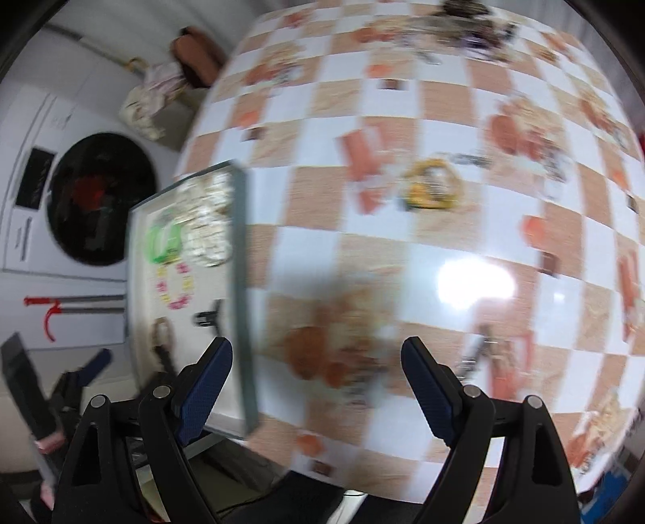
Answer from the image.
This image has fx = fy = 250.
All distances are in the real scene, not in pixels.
point x=449, y=230 ↔ point x=232, y=76 distance	0.41 m
point x=447, y=126 depth value	0.19 m
point x=415, y=212-point x=253, y=169 closer to camera	Point x=415, y=212
nearest pick (point x=166, y=410, point x=449, y=230)	Point x=166, y=410
